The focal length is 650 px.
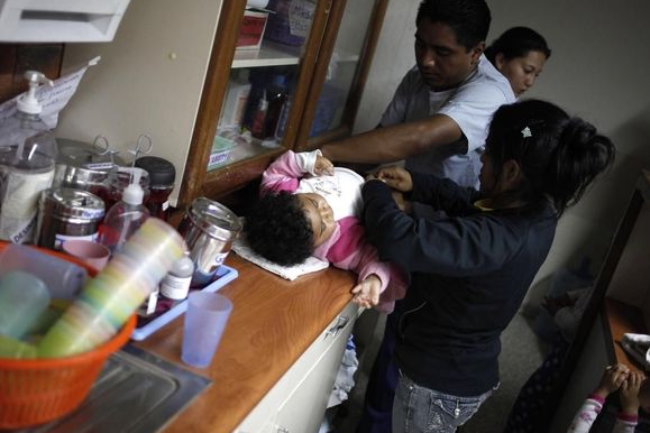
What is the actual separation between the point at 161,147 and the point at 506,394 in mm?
2308

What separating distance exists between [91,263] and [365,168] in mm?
1400

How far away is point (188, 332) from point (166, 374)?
8 cm

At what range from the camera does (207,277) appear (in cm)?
133

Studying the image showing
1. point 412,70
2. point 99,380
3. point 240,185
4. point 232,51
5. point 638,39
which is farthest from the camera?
point 638,39

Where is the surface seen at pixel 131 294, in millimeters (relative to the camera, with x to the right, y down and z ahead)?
(-252, 102, 840)

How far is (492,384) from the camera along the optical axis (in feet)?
5.59

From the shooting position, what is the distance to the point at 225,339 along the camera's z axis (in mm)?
1184

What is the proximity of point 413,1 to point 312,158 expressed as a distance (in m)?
1.06

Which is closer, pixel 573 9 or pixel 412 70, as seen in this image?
pixel 412 70

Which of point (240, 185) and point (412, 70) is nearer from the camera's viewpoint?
point (240, 185)

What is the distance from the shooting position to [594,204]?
3867mm

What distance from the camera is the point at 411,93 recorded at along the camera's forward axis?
2231 millimetres

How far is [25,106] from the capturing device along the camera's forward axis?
1.08m

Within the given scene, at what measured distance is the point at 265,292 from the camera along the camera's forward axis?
1.41m

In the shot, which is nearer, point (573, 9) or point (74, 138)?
point (74, 138)

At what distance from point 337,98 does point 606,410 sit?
1394 mm

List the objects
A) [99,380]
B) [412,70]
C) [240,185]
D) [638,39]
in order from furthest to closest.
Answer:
[638,39]
[412,70]
[240,185]
[99,380]

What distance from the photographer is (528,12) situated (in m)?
3.74

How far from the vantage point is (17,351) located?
0.77 meters

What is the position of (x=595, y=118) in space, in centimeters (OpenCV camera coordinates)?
(157, -57, 379)

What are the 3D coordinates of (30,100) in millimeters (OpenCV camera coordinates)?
(-500, -197, 1088)

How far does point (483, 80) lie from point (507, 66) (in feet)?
2.29
